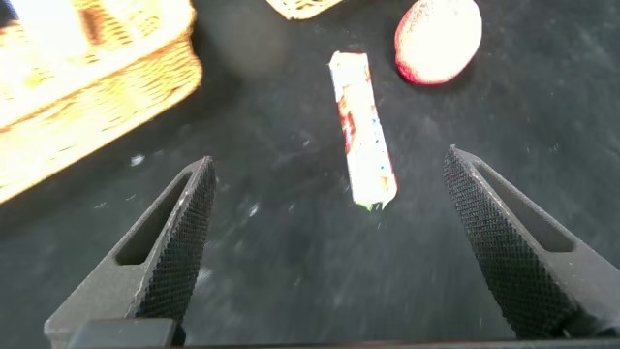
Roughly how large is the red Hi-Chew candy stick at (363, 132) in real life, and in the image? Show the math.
True size ≈ 13.0 cm
Endpoints: (350, 53), (376, 203)
Apparent size = sqrt((376 - 350)^2 + (203 - 53)^2) = 152 px
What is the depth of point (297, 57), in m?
0.28
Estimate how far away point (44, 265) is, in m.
0.20
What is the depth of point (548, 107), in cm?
31.1
